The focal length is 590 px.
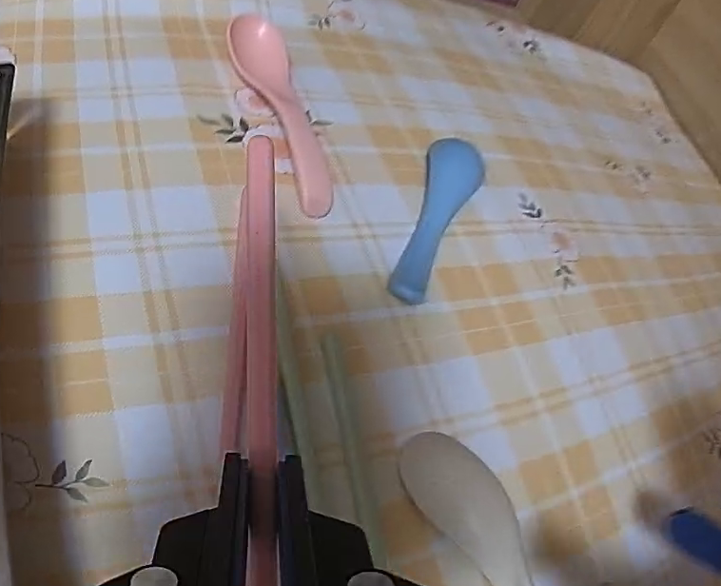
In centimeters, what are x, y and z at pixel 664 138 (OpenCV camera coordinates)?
(33.0, -16.4, 55.2)

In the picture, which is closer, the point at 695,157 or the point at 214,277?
the point at 214,277

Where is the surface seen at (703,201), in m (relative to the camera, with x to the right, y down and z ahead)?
(0.346, -0.093, 0.509)

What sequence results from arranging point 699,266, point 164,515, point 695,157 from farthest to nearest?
point 695,157 → point 699,266 → point 164,515

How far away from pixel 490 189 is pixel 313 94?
0.121 metres

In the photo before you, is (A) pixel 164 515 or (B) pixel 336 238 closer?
(A) pixel 164 515

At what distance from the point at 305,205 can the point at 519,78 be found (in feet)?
0.951

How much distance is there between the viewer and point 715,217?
502 mm

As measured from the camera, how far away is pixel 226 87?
31.1cm

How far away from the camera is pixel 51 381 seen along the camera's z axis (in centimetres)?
18.6

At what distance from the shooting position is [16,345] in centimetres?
18.7

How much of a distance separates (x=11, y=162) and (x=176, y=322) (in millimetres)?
114

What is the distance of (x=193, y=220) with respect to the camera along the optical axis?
0.822 ft

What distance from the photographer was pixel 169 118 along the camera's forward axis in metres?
0.281

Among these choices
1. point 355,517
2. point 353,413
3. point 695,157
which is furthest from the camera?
point 695,157

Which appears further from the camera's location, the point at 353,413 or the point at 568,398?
the point at 568,398

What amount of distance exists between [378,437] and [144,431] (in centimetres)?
9.1

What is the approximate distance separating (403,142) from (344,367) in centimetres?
16.2

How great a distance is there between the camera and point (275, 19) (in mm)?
372

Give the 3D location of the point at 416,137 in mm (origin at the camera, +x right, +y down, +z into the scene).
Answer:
(36, -95, 351)

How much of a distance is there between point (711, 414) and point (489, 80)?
0.294m

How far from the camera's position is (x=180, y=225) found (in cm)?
24.5

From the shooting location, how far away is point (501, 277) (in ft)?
1.012
